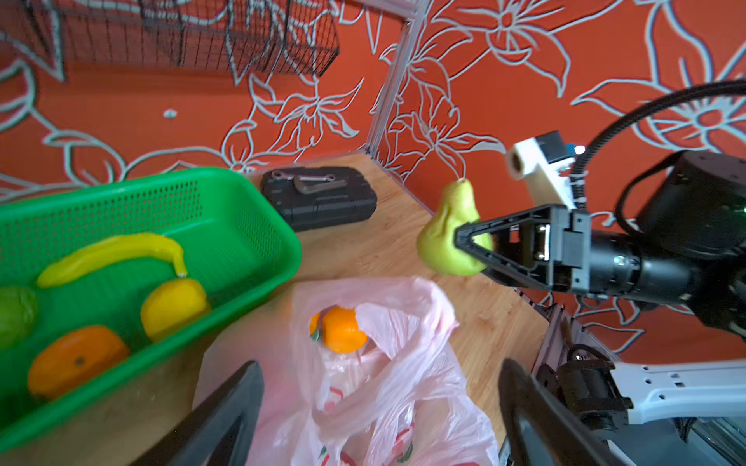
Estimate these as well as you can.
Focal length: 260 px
Which side of the gripper, right or left, faces away from the green fruit at pixel (449, 261) in the camera image?
Left

Suppose a robot labels objects in order along a horizontal pass, and the yellow fruit at pixel (177, 305) gets a later label than the green fruit at pixel (449, 261). Did it start at the right or left?
Right

